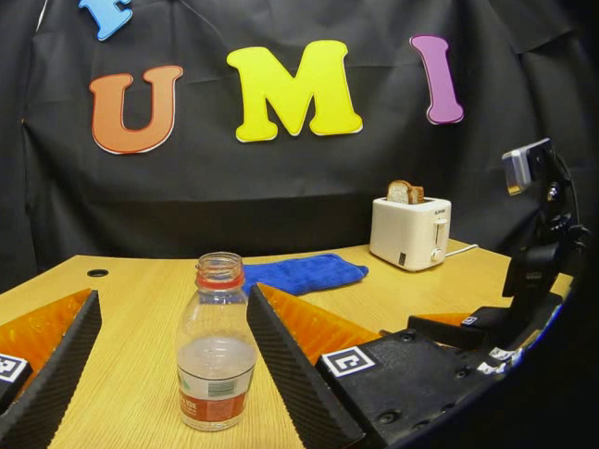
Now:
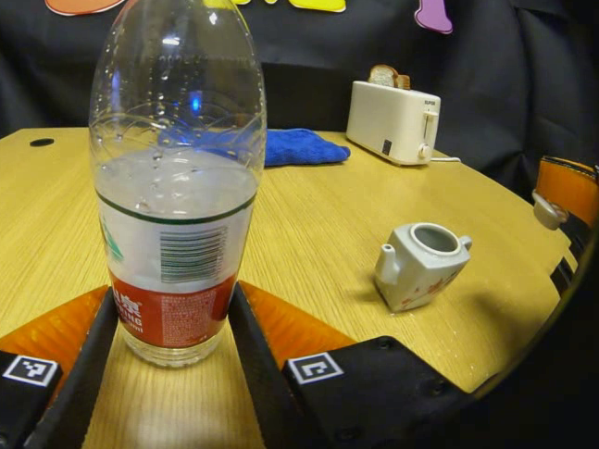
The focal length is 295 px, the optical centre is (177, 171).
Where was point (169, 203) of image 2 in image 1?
[206, 375]
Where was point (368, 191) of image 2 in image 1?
[379, 306]
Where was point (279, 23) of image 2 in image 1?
[303, 155]
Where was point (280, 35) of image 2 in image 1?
[305, 168]
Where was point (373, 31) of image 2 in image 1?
[388, 144]
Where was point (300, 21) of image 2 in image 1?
[322, 149]
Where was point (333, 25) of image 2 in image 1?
[352, 146]
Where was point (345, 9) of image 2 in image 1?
[362, 128]
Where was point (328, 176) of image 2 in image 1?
[344, 297]
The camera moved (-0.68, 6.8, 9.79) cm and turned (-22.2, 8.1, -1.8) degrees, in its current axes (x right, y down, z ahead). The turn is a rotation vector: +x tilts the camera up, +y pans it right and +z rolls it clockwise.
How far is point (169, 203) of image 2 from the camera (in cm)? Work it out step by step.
In image 1: (206, 375)
Lens distortion: too large to triangulate
Estimated depth ≈ 8.7 cm
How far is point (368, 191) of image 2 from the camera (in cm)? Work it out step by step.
In image 1: (379, 306)
Lens distortion: too large to triangulate
Estimated depth ≈ 33.5 cm
